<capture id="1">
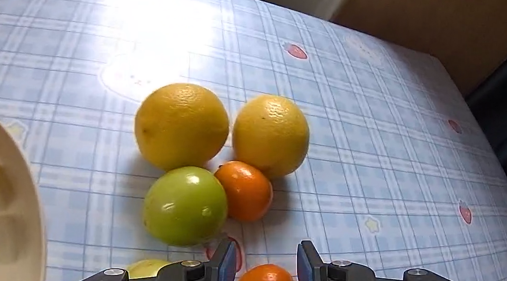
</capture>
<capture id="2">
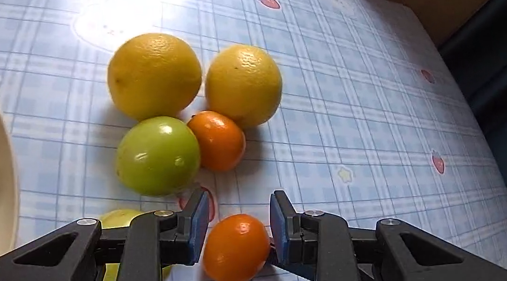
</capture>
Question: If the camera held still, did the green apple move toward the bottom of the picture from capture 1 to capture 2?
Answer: no

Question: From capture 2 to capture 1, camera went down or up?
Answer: up

